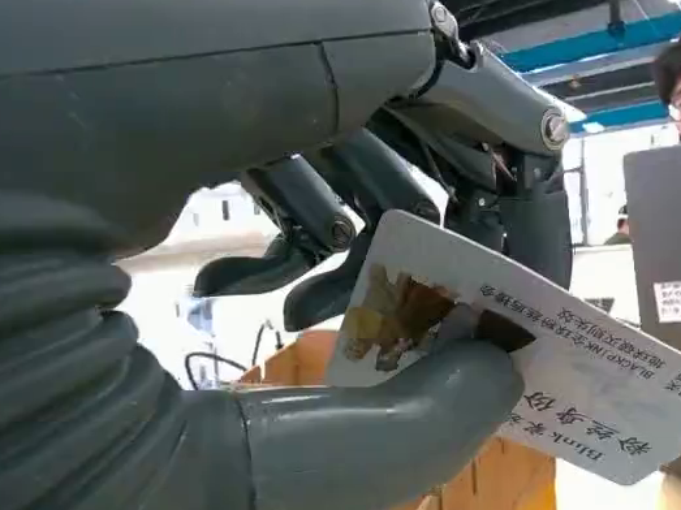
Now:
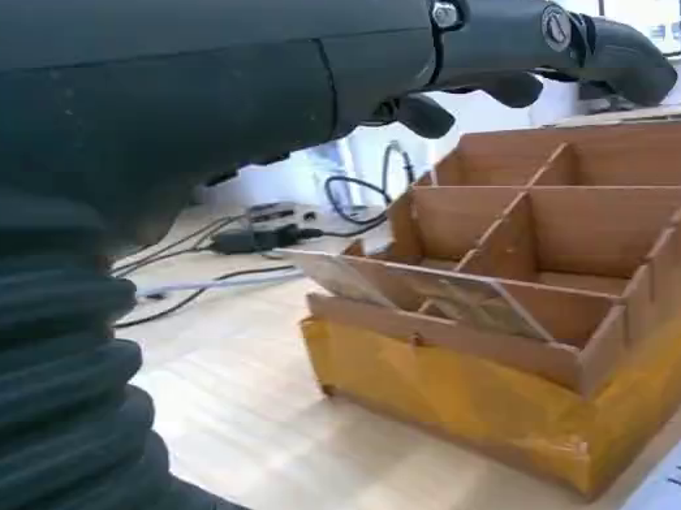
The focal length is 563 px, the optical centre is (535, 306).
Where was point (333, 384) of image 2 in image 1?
out of view
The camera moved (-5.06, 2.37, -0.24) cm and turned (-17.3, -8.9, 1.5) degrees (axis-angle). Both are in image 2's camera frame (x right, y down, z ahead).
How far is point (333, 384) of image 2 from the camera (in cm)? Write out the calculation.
Same point in image 1: out of view, so can't triangulate
Depth ≈ 34.5 cm
